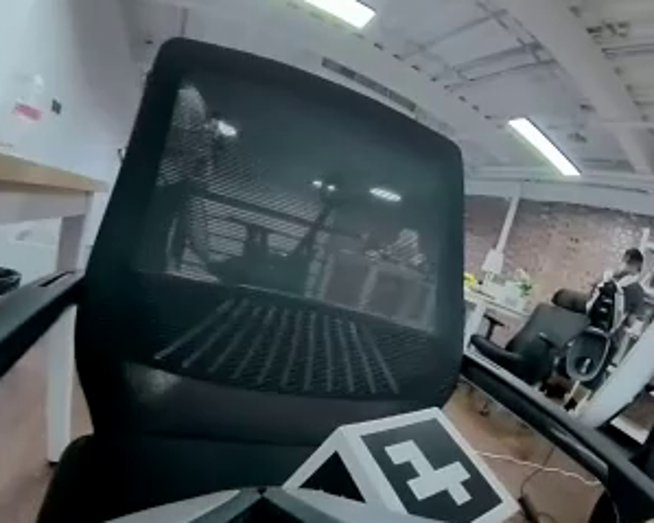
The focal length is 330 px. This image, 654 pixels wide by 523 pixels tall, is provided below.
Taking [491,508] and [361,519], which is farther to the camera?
[491,508]

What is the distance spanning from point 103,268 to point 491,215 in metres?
5.588

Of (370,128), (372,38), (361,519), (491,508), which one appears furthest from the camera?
(372,38)

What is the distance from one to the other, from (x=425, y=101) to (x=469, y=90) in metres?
0.529

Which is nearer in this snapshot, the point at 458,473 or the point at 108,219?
the point at 458,473

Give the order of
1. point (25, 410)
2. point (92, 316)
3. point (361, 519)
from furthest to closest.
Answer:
point (25, 410), point (92, 316), point (361, 519)

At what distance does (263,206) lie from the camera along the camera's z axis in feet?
1.273

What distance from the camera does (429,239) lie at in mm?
493

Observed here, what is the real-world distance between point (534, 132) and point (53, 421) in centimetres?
402.8

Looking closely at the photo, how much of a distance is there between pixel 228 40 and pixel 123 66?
130.0 cm

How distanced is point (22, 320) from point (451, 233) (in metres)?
0.528

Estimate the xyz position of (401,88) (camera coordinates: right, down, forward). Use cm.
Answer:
(87.5, -195.2, 372.0)

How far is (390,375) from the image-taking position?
1.410 feet

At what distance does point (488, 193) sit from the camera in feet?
16.950

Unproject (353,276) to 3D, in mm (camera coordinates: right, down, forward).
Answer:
(34, 19, 428)

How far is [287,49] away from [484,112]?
8.159ft

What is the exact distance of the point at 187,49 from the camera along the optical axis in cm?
38.9

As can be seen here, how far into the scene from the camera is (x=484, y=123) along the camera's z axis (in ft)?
13.838

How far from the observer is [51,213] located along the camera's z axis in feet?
1.275

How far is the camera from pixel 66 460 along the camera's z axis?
0.798 ft

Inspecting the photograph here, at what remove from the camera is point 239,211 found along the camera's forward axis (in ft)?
1.218

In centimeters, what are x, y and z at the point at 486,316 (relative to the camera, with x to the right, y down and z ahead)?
(132.5, 40.7, 267.0)

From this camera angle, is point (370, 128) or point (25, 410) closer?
point (370, 128)
